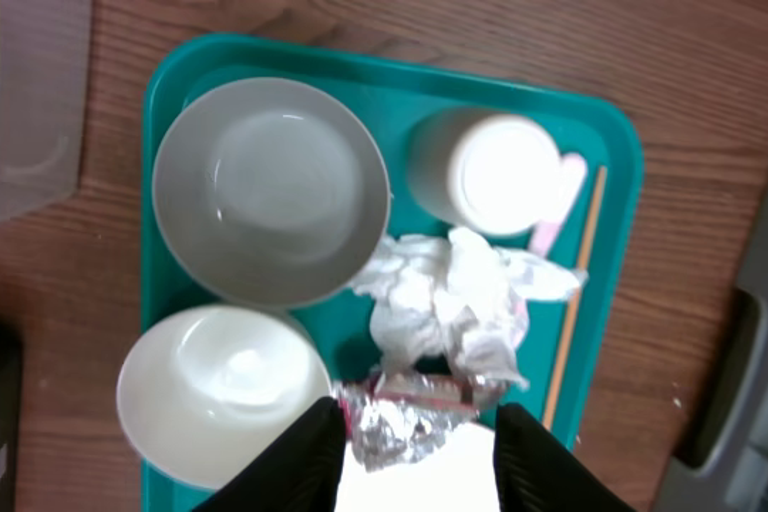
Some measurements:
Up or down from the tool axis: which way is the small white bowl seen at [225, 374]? down
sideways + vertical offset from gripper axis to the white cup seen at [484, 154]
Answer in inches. 1.2 inches to the right; 0.8 inches up
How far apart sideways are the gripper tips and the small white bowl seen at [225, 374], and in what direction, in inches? 5.1 inches to the left
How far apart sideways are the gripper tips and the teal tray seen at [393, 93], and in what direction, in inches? 0.6 inches to the left
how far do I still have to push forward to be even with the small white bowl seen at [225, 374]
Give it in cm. 17.0 centimetres
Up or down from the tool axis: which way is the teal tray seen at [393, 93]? up
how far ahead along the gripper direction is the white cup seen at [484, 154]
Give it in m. 0.143 metres
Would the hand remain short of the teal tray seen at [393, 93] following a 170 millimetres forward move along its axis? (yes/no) yes
